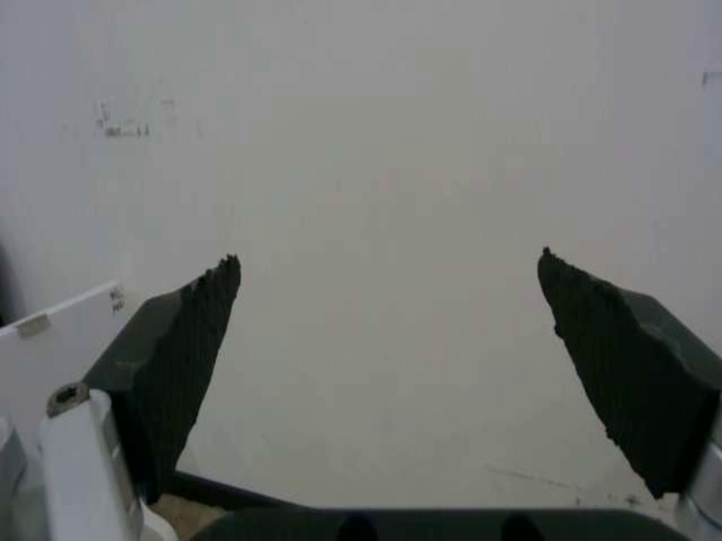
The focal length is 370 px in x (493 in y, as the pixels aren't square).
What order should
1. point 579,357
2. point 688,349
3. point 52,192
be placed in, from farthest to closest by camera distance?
point 52,192
point 579,357
point 688,349

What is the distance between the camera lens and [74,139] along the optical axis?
0.771 meters

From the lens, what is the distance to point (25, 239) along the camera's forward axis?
878mm

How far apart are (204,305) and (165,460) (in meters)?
0.032

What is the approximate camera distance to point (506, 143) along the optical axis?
53.8cm

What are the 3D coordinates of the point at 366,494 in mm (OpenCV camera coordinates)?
(13, 348, 748)

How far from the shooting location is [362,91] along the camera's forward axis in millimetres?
582

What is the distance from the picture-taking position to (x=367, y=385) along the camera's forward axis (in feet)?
2.268

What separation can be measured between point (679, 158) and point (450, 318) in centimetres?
34.8

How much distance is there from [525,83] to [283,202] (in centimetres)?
41.1

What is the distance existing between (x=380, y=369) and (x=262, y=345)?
24.3 centimetres

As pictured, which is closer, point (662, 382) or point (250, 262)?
point (662, 382)

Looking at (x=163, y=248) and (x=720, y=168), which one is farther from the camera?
(x=163, y=248)

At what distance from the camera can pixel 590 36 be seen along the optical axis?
483 mm

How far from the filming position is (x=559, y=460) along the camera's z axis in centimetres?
61.7

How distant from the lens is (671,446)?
0.081m

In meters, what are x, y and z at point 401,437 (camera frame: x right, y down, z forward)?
(0.079, 0.241, 0.695)

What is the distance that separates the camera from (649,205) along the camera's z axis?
1.648ft

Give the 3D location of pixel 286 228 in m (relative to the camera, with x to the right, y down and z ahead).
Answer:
(-0.134, -0.055, 0.670)

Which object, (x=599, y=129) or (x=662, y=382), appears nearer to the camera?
(x=662, y=382)

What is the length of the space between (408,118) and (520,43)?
0.564ft

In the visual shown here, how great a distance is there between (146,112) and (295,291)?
390mm

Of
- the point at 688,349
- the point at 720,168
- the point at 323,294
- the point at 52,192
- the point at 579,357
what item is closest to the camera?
the point at 688,349
